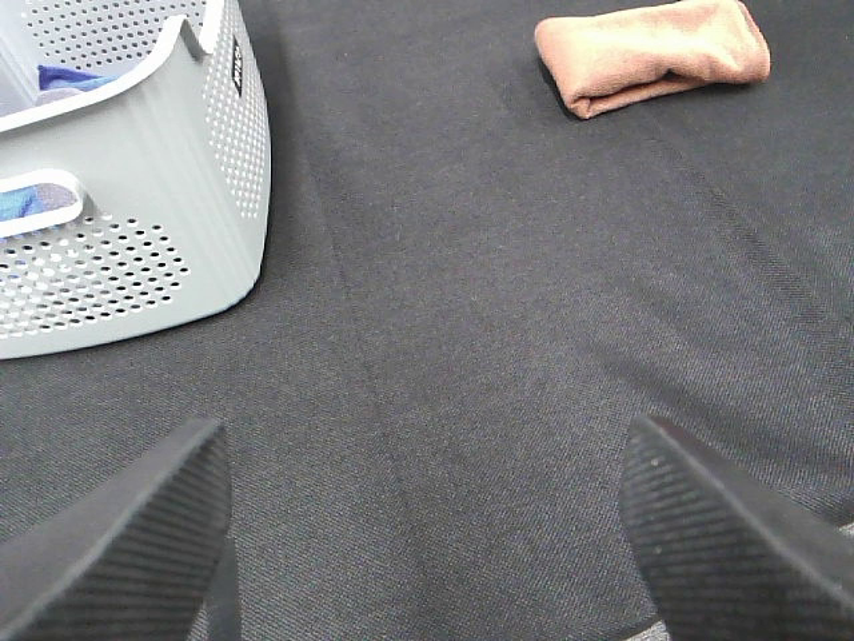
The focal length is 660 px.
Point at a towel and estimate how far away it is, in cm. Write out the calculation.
Location: (654, 55)
Edge pixels: (550, 72), (758, 27)
Size in pixels = sqrt((758 - 550)^2 + (72 - 27)^2) = 213 px
True size: about 18.1 cm
Depth = focal length * true size / size in pixels = 660 * 18.1 / 213 = 56.1 cm
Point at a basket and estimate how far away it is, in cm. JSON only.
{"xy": [122, 199], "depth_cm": 36.2}
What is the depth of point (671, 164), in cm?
50.7
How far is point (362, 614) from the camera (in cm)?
32.7
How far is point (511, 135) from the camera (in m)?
0.55
